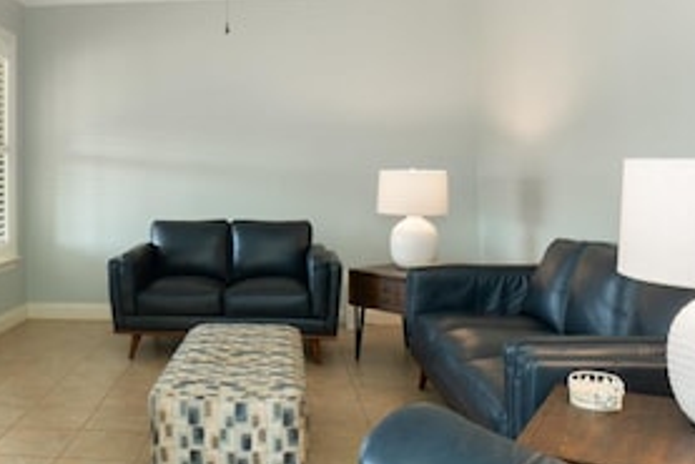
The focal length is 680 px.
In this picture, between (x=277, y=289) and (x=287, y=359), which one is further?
(x=277, y=289)

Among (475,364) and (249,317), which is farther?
(249,317)

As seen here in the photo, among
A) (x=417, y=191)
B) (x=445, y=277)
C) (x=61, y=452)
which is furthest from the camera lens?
(x=417, y=191)

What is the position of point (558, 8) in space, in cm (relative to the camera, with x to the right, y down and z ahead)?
(114, -128, 415)

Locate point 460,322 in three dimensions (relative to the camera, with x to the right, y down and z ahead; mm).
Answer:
(499, 425, 3612)

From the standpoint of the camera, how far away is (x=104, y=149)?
5460 millimetres

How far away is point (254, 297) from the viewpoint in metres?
4.43

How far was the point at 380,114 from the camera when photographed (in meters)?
5.74

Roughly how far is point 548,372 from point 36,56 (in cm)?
477

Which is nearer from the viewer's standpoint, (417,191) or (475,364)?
(475,364)

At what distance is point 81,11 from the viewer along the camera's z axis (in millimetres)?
5344

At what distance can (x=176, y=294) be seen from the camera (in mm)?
4388

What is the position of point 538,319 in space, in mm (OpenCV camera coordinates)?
(880, 414, 3746)

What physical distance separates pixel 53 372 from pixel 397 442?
10.1 feet

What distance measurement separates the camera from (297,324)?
175 inches

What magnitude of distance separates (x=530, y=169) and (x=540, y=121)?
34 cm

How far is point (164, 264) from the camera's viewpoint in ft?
16.4

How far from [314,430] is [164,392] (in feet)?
3.37

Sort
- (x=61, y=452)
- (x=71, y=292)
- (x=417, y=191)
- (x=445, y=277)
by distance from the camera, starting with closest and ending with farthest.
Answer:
1. (x=61, y=452)
2. (x=445, y=277)
3. (x=417, y=191)
4. (x=71, y=292)

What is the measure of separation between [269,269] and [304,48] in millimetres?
1904

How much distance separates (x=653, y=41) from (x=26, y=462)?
3.24 meters

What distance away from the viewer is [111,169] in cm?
548

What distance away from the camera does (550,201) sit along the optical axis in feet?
14.5
